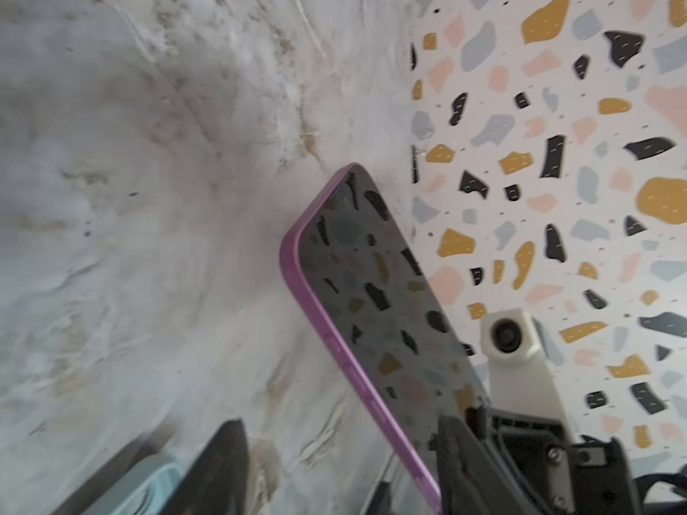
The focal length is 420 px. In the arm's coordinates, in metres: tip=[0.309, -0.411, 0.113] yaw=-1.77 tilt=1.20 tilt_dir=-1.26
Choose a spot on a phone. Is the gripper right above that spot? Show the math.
Phone: pixel (377, 294)
Going straight down, the gripper lands at: (54, 380)
Offset right in the picture ≈ 0.060 m
Offset up in the picture ≈ 0.021 m
Picture right, in the arm's axes = (cos(yaw), sin(yaw)) = (cos(-1.77), sin(-1.77)) = (-0.198, -0.980)
Picture up, in the arm's axes = (-sin(yaw), cos(yaw)) = (0.980, -0.198)
Move = offset right × picture right + offset up × picture up = 0.060 × (-0.198, -0.980) + 0.021 × (0.980, -0.198) = (0.009, -0.063) m
Target = tip + move = (0.309, -0.411) + (0.009, -0.063) = (0.318, -0.474) m
Distance to move = √(0.009² + (-0.063)²) = 0.064 m
Lined up (within 0.02 m)? 0.064 ≥ 0.02, so no
